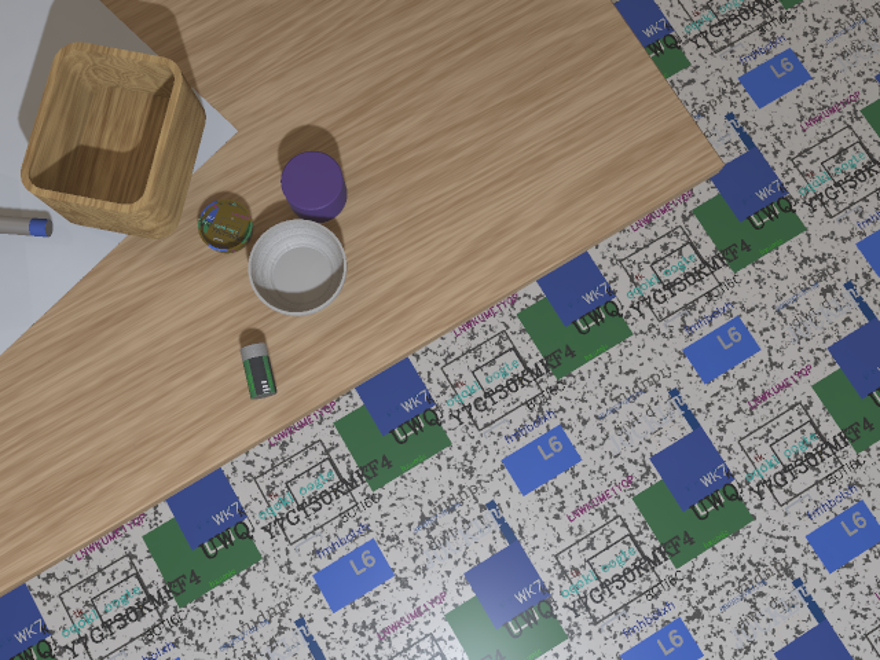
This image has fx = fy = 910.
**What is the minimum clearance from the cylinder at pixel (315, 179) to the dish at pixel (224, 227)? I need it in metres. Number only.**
0.04

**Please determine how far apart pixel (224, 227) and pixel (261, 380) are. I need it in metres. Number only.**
0.17

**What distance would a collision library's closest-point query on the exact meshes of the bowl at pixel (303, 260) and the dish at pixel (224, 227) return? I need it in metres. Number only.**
0.02

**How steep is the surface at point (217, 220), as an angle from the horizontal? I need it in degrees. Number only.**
0

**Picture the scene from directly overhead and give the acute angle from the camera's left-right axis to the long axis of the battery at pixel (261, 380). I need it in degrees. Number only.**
75

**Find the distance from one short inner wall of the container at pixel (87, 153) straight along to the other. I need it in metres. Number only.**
0.14

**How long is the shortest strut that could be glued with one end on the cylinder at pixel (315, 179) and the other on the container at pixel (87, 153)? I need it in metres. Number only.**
0.10

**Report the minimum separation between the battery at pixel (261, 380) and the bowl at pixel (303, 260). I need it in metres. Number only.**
0.03

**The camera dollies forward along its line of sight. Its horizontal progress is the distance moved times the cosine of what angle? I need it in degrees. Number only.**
79

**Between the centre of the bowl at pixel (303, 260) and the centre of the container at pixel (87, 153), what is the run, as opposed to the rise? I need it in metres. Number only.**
0.22

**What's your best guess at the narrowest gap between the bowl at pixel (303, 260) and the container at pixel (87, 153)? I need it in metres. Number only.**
0.09

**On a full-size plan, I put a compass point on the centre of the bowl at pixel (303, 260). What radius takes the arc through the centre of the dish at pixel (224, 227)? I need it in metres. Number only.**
0.09

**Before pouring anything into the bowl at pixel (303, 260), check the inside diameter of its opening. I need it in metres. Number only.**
0.09

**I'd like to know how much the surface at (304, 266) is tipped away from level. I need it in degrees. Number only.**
0

